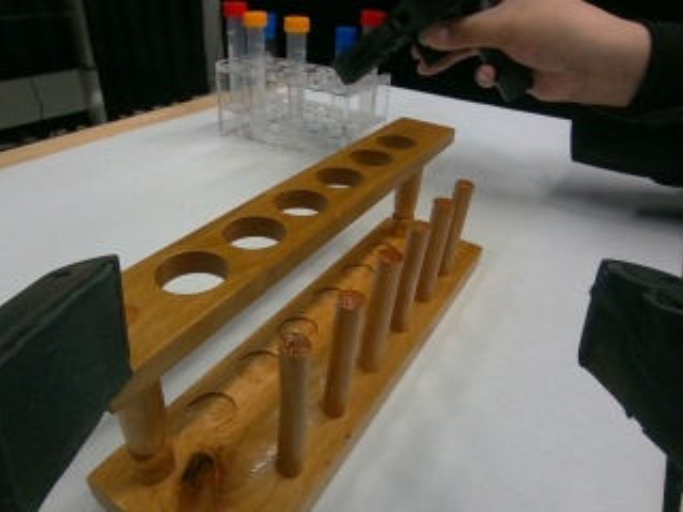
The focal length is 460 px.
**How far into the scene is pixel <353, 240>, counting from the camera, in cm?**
That's 32.8 centimetres.

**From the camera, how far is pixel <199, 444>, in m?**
It's 0.165 metres away.

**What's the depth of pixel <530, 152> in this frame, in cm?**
The depth is 50.0 centimetres.

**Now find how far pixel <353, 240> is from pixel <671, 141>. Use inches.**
approx 9.8 inches

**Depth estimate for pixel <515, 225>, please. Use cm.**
Approximately 36.3 centimetres.

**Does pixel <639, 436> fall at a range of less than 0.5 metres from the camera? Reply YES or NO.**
YES

